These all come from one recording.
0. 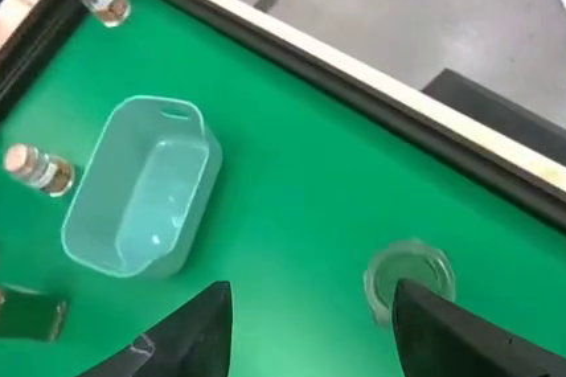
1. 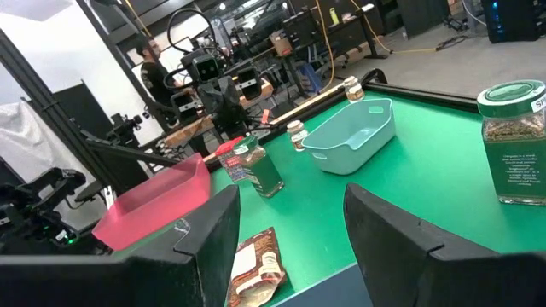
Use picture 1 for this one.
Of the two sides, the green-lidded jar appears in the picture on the right.
